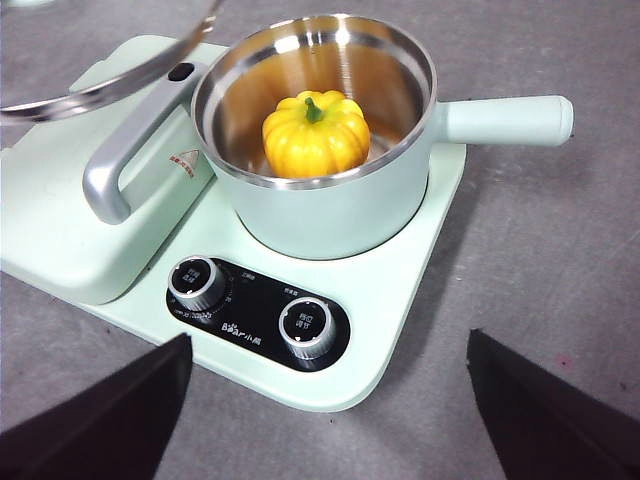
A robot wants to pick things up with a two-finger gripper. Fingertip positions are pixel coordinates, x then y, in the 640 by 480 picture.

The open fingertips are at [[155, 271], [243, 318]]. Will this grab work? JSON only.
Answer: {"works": true}

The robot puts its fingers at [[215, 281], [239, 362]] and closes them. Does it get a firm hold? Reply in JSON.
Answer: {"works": false, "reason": "finger_hits_object"}

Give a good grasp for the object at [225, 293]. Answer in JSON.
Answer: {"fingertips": [[193, 250], [215, 328]]}

